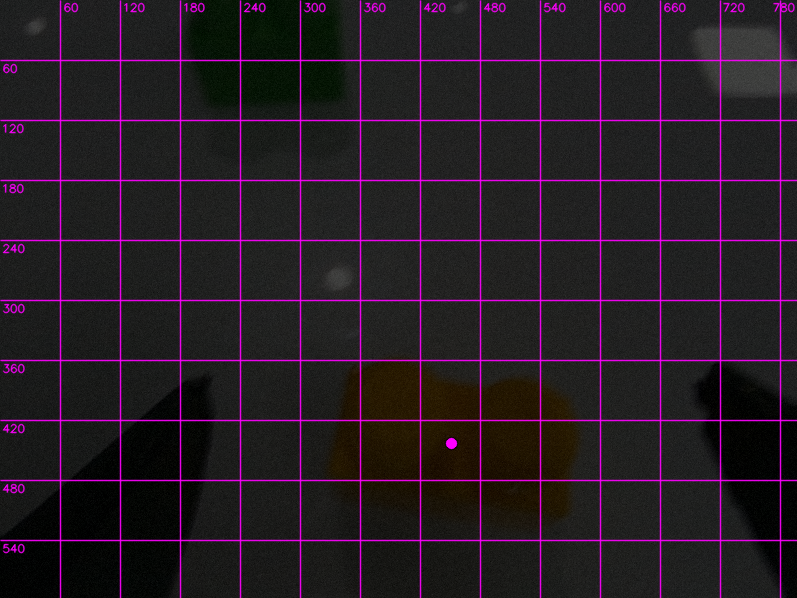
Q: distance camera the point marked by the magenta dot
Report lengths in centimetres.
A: 15.6
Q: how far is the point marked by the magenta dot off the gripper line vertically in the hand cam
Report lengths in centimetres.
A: 5.4 down
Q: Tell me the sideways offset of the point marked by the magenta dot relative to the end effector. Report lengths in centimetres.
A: 0.8 right
